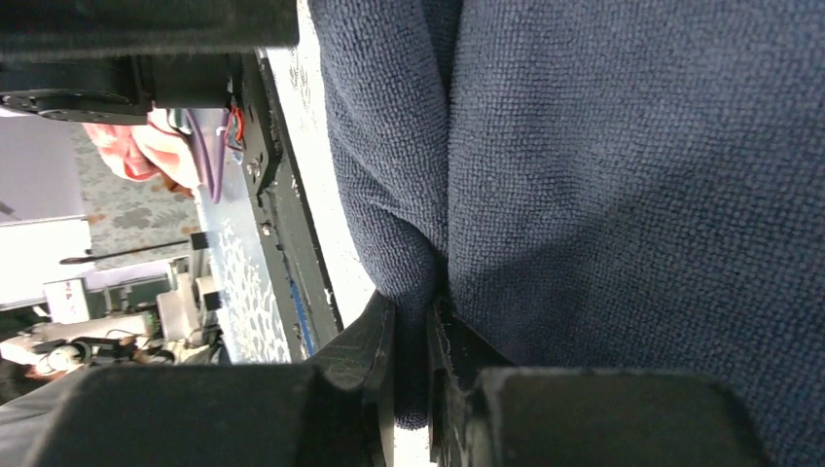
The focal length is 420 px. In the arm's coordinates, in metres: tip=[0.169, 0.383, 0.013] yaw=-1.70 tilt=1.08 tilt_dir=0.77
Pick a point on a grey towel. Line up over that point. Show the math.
Grey towel: at (577, 140)
Where the gripper would land: (413, 287)
Gap right in the image ~ 0.060 m
Gap up in the image ~ 0.054 m
Image right, in the arm's axes = (cos(yaw), sin(yaw)) = (cos(-1.70), sin(-1.70)) = (-0.129, -0.992)
Image up, in the arm's axes = (-sin(yaw), cos(yaw)) = (0.992, -0.129)
Move = gap right * image right + gap up * image up = 0.060 * (-0.129, -0.992) + 0.054 * (0.992, -0.129) = (0.046, -0.066) m
Target = tip + move = (0.169, 0.383) + (0.046, -0.066) = (0.215, 0.317) m
Length of the move = sqrt(0.046**2 + (-0.066)**2) = 0.080 m
Lined up to begin with (within 0.02 m)? 0.080 >= 0.02, so no
